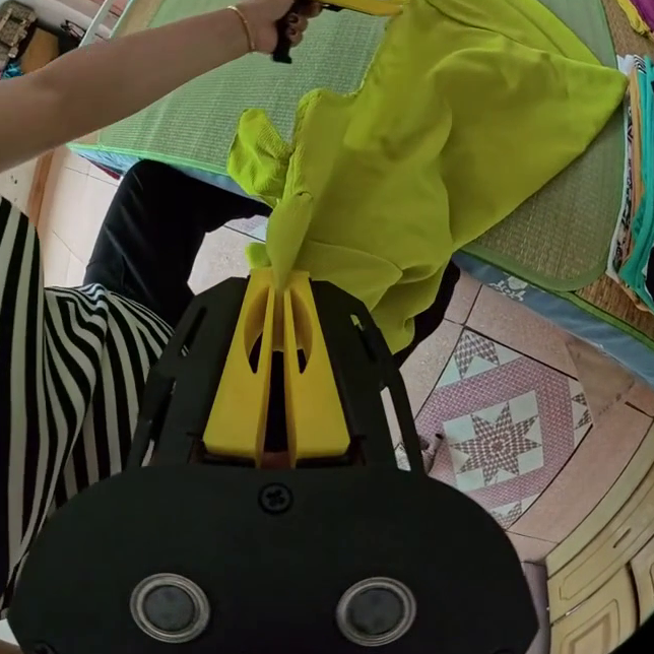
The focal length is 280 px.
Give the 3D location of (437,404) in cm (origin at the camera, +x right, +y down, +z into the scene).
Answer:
(40.1, 28.5, 99.4)

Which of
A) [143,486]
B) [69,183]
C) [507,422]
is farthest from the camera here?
[69,183]

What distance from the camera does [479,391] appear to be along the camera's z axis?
0.94 m

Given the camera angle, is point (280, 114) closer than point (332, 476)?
No

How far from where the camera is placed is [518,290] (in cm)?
37.2

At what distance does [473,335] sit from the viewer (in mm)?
915

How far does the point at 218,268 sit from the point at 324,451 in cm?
125.5

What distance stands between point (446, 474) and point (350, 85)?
124.8cm

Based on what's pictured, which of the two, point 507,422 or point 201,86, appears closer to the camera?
point 201,86

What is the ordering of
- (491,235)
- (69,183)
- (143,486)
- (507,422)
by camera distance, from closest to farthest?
(143,486) → (491,235) → (507,422) → (69,183)

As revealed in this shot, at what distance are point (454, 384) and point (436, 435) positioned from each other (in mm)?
208

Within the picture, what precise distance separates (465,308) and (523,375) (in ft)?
1.06

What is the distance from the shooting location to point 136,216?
17.28 inches

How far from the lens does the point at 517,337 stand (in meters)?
0.86

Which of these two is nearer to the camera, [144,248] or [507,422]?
[144,248]

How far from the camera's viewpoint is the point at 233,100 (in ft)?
1.33

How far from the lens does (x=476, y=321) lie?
903mm

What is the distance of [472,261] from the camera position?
360 mm

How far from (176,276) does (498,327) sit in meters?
0.96

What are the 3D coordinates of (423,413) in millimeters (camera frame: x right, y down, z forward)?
(360, 322, 1014)

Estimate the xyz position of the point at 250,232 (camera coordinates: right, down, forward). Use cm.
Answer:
(-31.0, -38.6, 108.3)

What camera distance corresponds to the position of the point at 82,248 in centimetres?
150.3

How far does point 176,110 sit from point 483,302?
1046mm
